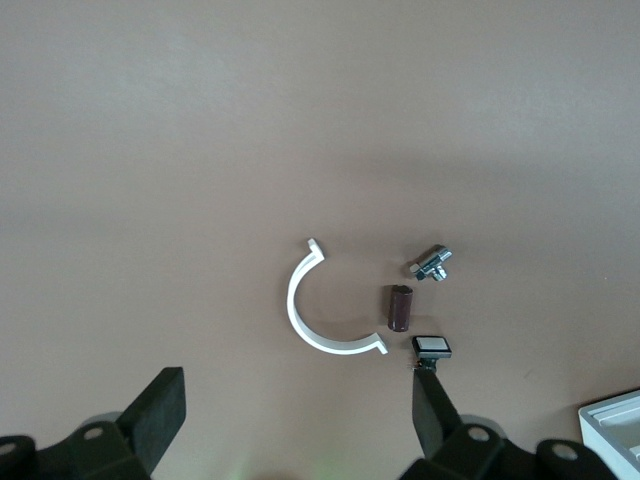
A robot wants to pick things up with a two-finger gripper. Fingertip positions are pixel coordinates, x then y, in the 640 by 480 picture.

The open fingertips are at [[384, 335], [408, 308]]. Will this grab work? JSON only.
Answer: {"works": false, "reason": "finger_hits_object"}

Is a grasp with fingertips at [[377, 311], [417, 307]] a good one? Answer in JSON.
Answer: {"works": true}

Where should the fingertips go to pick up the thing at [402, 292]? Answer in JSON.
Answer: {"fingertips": [[381, 305], [414, 306]]}

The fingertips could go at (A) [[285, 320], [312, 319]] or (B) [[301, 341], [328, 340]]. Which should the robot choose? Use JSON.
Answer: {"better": "A", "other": "finger_hits_object"}

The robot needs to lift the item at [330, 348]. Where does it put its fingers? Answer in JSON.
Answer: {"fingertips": [[291, 329], [310, 319]]}

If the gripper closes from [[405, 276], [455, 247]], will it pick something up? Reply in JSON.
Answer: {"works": true}

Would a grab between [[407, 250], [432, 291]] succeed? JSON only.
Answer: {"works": true}

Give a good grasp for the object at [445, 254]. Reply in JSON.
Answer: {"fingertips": [[422, 248], [442, 281]]}

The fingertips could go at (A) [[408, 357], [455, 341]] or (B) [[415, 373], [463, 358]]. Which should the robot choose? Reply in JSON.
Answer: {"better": "A", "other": "misses"}

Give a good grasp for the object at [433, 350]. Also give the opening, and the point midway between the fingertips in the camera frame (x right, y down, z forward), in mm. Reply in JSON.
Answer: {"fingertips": [[410, 358], [452, 337]], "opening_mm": 69, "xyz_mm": [162, 155, 578]}

